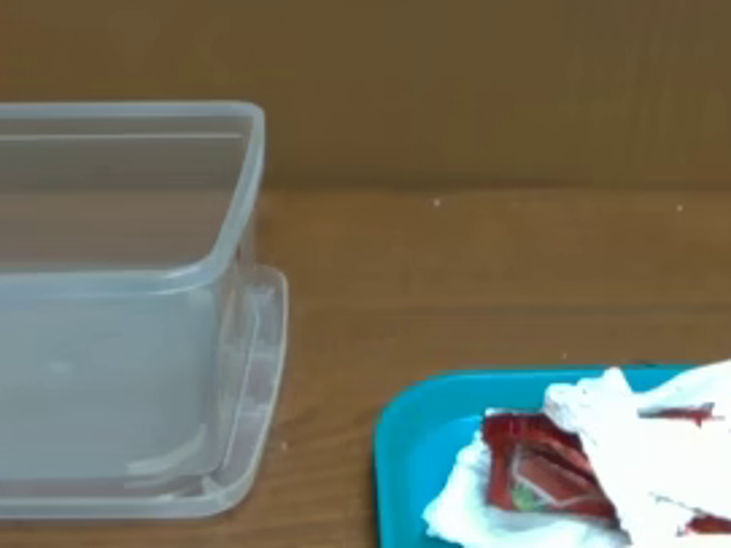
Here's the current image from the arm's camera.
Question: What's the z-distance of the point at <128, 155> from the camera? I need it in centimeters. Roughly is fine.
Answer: About 45 cm

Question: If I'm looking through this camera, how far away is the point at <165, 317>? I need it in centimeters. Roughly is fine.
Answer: About 31 cm

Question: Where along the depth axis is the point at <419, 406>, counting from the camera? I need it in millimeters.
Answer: About 372 mm

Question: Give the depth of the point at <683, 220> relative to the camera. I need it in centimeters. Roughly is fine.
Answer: About 57 cm

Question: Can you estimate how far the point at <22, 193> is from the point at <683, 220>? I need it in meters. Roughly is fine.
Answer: About 0.40 m

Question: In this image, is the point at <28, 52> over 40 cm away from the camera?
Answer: Yep

